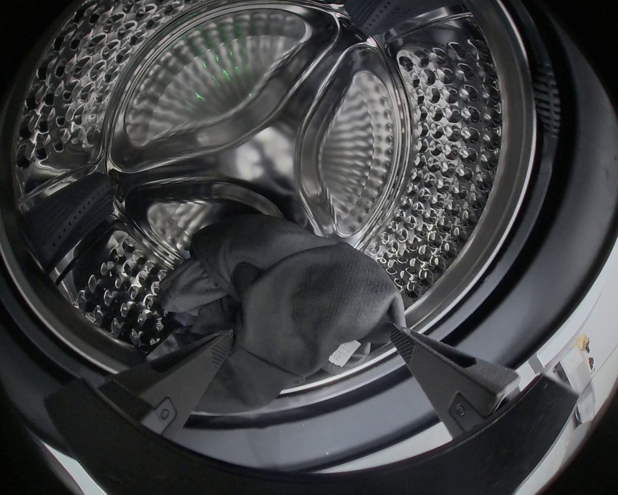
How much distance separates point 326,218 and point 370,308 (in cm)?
22.0

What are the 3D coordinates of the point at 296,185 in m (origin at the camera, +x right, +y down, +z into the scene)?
(-0.016, -0.084, 0.218)

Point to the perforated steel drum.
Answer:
(450, 129)

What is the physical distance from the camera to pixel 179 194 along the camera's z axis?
0.20 meters

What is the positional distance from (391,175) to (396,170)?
0.59 inches

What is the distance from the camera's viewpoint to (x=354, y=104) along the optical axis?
0.20 meters

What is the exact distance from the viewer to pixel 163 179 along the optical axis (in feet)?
0.58

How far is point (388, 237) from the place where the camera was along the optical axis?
0.31 meters

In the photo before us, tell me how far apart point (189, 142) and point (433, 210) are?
369mm

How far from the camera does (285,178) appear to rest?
0.684 ft

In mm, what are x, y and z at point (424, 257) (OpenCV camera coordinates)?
(194, 17, 246)

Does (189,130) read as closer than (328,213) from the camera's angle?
Yes

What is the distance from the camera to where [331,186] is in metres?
0.25

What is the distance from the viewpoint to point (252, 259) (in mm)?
106

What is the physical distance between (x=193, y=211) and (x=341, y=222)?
25.7 centimetres

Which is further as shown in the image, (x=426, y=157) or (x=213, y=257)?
(x=426, y=157)

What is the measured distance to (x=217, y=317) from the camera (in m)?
0.12

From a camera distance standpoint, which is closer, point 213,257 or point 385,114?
point 213,257
